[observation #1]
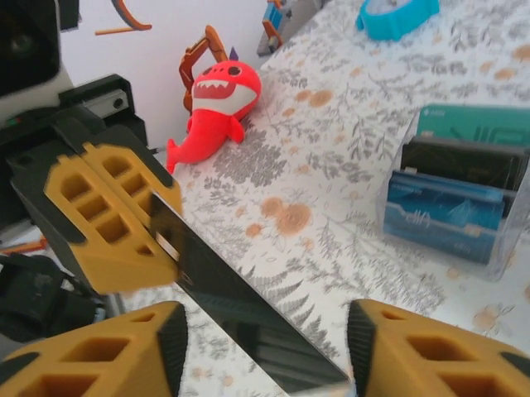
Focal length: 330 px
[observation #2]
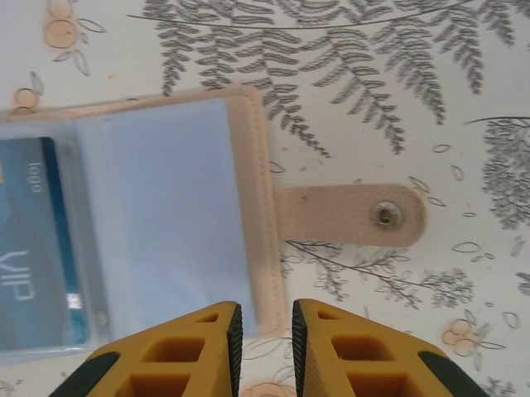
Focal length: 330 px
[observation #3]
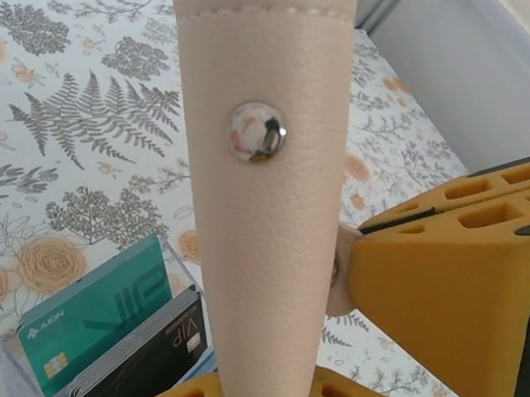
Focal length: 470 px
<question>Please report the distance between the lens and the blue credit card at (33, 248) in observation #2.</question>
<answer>5.3 inches</answer>
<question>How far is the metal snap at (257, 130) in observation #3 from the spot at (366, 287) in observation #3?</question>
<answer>2.4 inches</answer>
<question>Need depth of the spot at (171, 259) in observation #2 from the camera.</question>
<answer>5.4 inches</answer>
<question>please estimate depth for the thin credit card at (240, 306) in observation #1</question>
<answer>4.8 inches</answer>
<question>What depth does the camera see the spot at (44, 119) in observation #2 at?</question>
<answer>5.2 inches</answer>
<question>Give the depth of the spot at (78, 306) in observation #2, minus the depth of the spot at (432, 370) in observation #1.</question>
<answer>3.1 inches</answer>
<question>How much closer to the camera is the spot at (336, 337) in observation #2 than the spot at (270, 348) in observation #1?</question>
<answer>2.1 inches</answer>
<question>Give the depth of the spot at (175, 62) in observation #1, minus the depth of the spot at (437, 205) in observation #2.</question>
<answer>21.4 inches</answer>
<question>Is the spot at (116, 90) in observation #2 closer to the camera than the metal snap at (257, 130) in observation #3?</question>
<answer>no</answer>
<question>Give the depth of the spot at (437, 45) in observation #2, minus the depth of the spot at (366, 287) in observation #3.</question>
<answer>1.0 inches</answer>
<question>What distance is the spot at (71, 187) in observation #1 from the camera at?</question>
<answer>5.2 inches</answer>
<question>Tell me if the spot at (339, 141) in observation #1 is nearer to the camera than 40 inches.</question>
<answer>yes</answer>
